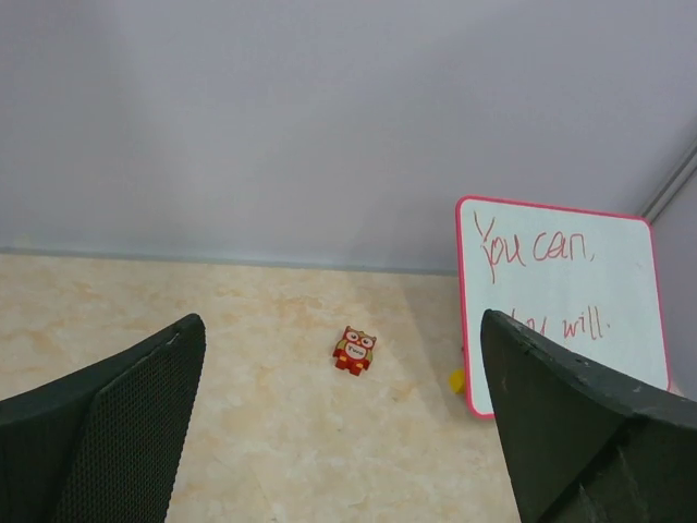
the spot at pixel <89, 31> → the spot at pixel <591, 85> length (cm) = 71.6
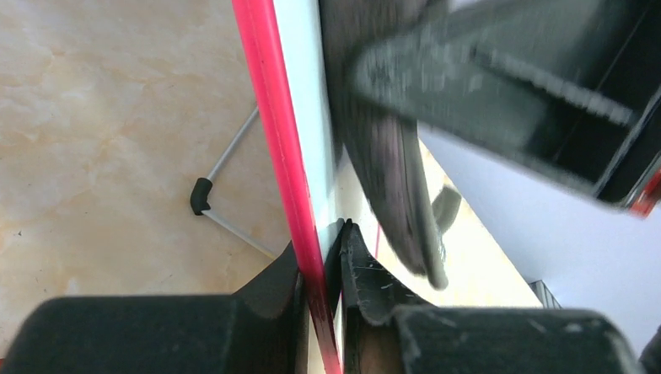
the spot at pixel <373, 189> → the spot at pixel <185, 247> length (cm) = 14.9
